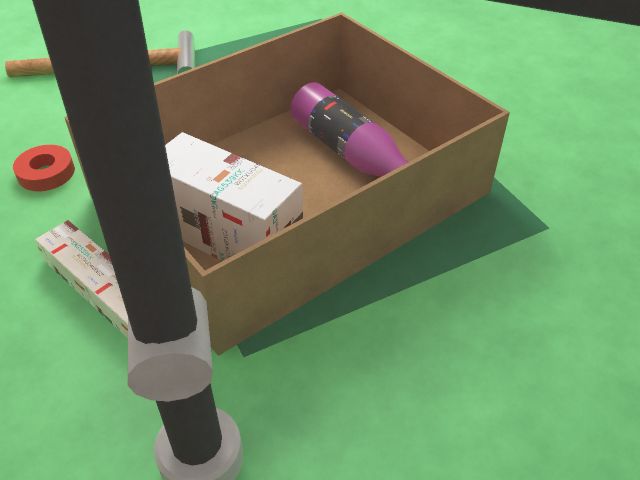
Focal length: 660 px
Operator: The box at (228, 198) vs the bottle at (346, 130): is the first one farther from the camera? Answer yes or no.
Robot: No
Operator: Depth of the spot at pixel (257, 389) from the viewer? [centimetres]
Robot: 63.6
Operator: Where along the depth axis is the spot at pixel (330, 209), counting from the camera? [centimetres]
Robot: 63.8
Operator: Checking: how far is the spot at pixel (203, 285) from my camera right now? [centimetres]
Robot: 58.7
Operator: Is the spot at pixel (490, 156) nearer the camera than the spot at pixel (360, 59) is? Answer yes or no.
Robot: Yes
